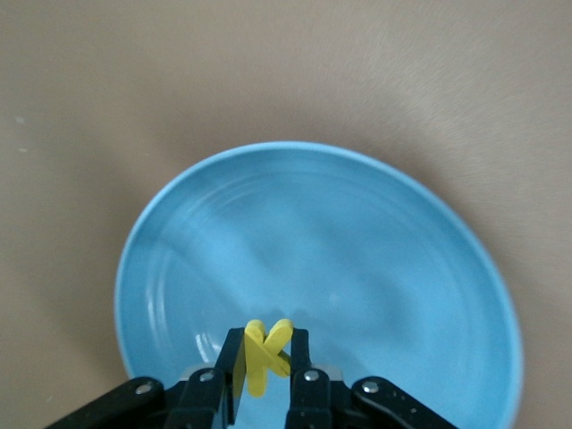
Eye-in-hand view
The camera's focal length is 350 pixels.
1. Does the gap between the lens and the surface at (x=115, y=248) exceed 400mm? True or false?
false
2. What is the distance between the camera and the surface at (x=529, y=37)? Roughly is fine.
138mm
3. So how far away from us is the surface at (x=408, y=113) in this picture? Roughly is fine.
155mm
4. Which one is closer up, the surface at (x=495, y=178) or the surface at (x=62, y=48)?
the surface at (x=495, y=178)
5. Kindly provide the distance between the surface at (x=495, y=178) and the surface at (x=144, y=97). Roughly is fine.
180mm
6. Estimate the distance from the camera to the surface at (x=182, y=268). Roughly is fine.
191mm
